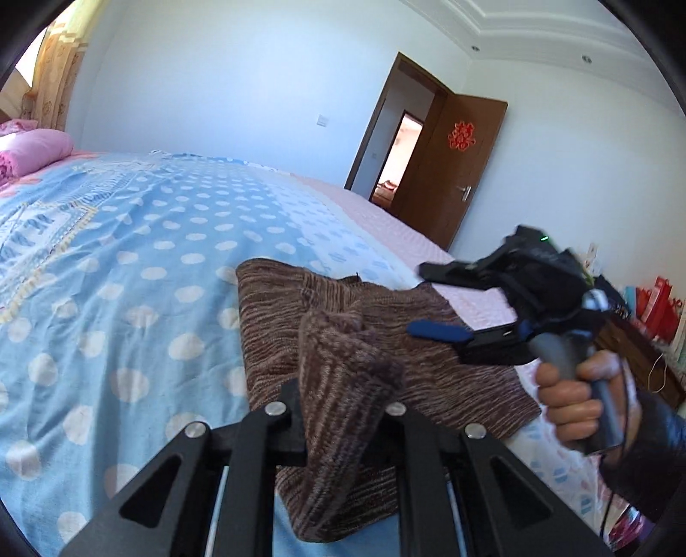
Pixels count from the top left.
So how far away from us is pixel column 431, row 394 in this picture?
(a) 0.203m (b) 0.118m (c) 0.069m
a
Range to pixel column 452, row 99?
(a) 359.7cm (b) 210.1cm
b
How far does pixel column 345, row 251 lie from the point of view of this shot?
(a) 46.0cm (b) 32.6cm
a
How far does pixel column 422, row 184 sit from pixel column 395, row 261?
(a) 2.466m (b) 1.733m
a
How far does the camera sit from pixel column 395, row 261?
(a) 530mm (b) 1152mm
a
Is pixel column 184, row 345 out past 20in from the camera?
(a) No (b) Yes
a
